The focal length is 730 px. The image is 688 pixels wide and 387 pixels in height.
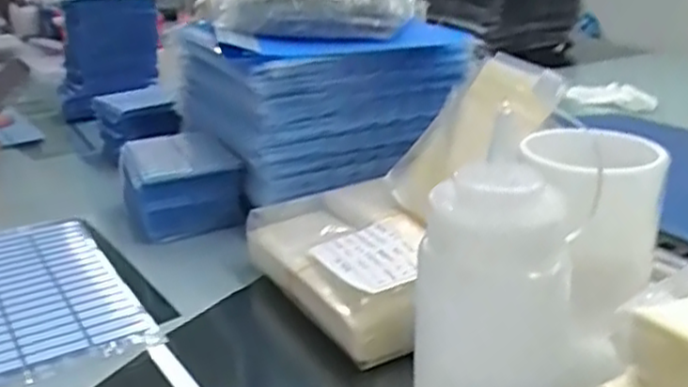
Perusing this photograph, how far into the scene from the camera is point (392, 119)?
731mm

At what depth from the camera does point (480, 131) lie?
0.568m

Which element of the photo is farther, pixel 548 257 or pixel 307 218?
pixel 307 218

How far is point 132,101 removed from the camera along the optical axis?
0.958 m

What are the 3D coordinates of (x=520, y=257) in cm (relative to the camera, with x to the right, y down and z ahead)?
(7.0, 2.5, 28.7)

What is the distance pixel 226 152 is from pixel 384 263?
0.835 ft

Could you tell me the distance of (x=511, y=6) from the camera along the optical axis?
60.09 inches

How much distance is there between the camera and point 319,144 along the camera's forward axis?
27.67 inches

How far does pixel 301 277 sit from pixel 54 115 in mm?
703

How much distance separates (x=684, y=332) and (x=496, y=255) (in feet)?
0.334

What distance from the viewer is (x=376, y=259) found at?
1.819 feet

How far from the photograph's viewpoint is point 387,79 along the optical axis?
71.5 centimetres

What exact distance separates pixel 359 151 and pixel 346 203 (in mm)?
64

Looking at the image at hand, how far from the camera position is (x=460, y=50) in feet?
2.420

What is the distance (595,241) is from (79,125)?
3.027ft

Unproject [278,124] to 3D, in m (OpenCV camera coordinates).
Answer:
(-0.060, -0.064, 0.670)

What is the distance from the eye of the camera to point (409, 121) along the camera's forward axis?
740mm

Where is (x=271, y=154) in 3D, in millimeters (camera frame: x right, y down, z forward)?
(-69, -37, 685)

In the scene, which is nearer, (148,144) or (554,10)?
(148,144)

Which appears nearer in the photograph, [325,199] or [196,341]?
[325,199]

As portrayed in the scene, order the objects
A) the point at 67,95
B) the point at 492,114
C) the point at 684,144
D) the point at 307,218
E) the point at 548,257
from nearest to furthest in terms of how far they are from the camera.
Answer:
the point at 548,257 → the point at 492,114 → the point at 307,218 → the point at 684,144 → the point at 67,95

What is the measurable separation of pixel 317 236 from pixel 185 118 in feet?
1.140

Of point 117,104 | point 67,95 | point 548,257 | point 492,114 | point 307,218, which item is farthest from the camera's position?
point 67,95
